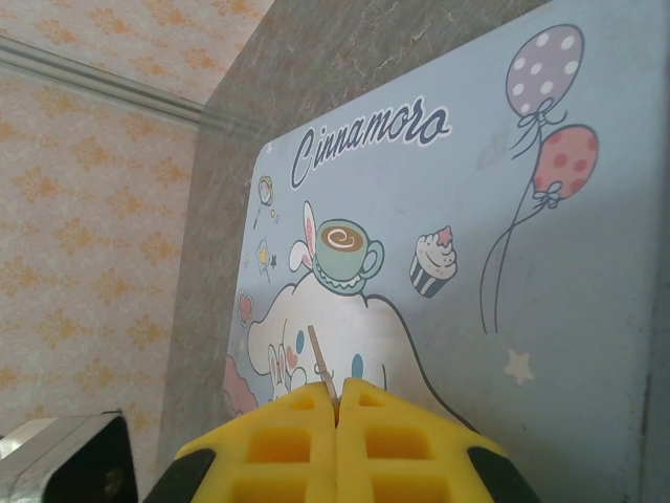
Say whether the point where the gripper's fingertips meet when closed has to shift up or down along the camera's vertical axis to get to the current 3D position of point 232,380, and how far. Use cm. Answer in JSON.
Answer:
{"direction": "down", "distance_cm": 2.7}

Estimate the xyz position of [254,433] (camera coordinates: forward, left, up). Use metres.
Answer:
(0.070, 0.014, -0.032)

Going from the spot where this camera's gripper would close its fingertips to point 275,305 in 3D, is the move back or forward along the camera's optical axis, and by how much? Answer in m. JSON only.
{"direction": "forward", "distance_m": 0.068}

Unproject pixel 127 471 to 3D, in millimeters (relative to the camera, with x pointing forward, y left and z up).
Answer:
(157, 82, -86)

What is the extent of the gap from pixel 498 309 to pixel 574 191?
0.025 metres

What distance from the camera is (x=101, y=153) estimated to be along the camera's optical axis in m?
0.682

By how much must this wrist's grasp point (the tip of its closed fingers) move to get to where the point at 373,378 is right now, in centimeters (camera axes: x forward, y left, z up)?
(1.3, -0.8, 0.1)

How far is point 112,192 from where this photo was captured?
2.243ft

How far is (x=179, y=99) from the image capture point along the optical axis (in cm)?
73.5

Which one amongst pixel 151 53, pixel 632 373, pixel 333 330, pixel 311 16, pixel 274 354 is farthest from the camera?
pixel 151 53

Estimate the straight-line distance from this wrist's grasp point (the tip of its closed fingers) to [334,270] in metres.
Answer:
0.045

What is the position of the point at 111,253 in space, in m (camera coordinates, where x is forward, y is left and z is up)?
(0.670, 0.375, -0.008)

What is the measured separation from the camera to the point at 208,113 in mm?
669

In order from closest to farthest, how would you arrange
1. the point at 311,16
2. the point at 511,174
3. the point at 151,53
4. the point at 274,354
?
the point at 511,174, the point at 274,354, the point at 311,16, the point at 151,53

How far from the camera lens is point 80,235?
64.9 cm

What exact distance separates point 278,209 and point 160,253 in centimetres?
61.1

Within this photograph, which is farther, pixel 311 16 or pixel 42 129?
pixel 42 129

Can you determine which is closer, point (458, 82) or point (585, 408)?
point (585, 408)

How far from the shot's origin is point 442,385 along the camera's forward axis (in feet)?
0.285

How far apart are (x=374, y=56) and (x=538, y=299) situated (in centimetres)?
24.2

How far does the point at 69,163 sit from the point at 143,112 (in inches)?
6.06

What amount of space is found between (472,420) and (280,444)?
0.123ft

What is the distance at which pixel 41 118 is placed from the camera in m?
0.641

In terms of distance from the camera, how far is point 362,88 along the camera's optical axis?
27.6cm

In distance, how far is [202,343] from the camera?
0.499 m
